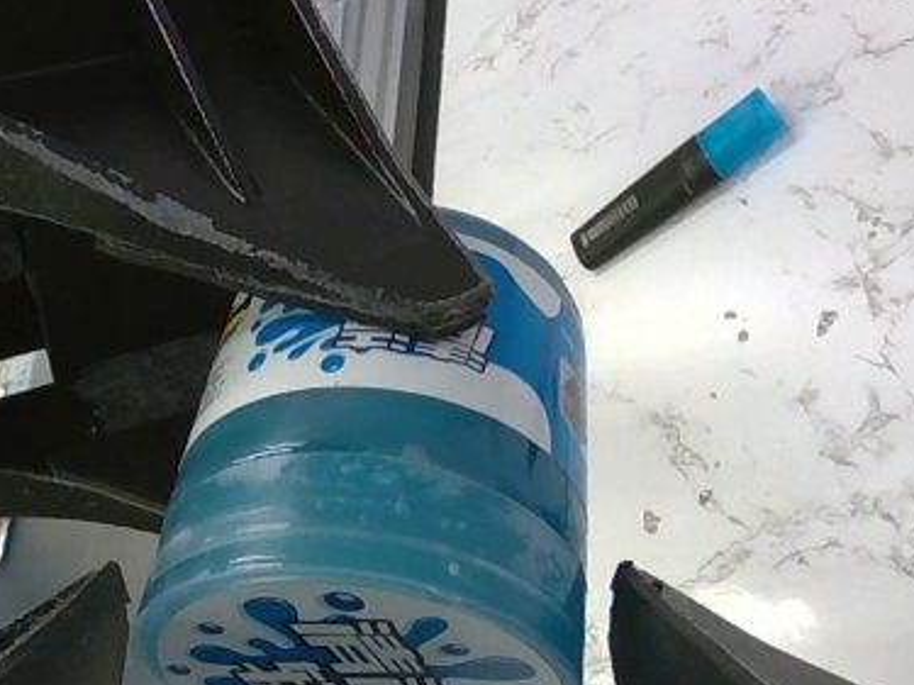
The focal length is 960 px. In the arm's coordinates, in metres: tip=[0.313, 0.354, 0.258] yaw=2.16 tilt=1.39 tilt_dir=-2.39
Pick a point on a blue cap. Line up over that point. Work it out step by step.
Blue cap: at (742, 132)
Where the gripper would land: (366, 596)
Error right in the image: about 0.015 m
Error up in the image: about 0.262 m
Image right, in the arm's axes = (cos(yaw), sin(yaw)) = (cos(2.16), sin(2.16)) = (-0.556, 0.831)
Image up, in the arm's axes = (-sin(yaw), cos(yaw)) = (-0.831, -0.556)
Move = error right * image right + error up * image up = 0.015 * (-0.556, 0.831) + 0.262 * (-0.831, -0.556) = (-0.226, -0.133) m
New position = tip + move = (0.313, 0.354) + (-0.226, -0.133) = (0.087, 0.221) m
Length of the move = sqrt((-0.226)^2 + (-0.133)^2) = 0.262 m
Lined up already (within 0.02 m)? 0.262 >= 0.02, so no
